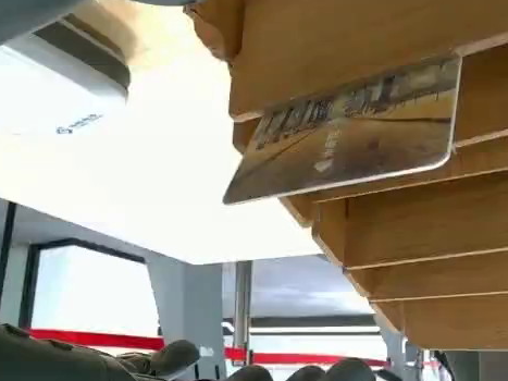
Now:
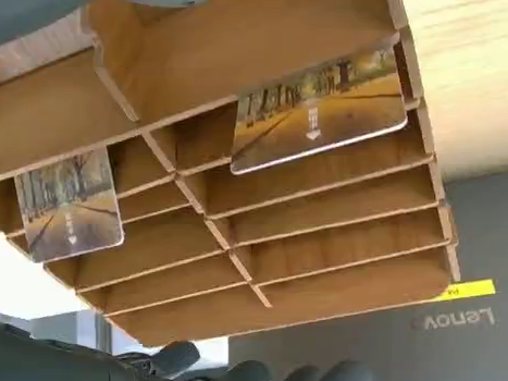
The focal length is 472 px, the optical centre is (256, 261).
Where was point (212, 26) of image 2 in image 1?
out of view
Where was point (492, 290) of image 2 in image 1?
out of view
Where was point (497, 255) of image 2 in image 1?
out of view
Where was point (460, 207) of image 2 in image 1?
out of view
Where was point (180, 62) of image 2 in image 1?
out of view
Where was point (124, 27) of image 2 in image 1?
out of view
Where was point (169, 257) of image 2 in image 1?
out of view
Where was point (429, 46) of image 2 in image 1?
out of view
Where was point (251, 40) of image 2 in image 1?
out of view
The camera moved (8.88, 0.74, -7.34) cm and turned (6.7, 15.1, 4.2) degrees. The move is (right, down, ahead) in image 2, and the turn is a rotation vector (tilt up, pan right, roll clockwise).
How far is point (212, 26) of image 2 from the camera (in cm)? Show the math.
In image 1: out of view, so can't triangulate
Depth ≈ 18.0 cm
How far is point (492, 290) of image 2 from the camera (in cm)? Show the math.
In image 1: out of view, so can't triangulate
Depth ≈ 35.1 cm
